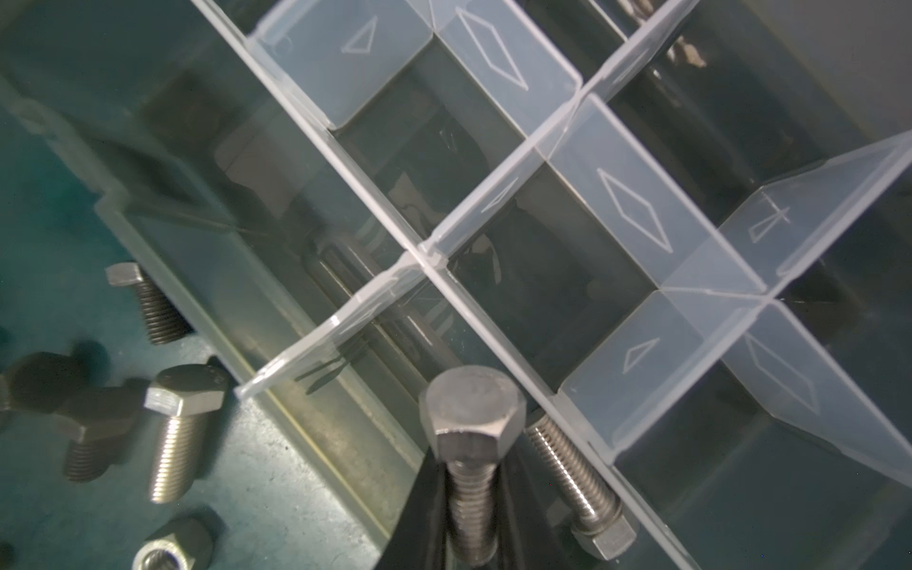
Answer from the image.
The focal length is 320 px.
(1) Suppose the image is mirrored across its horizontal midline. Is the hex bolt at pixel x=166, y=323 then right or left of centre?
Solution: left
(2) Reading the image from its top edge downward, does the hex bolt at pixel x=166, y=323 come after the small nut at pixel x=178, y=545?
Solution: no
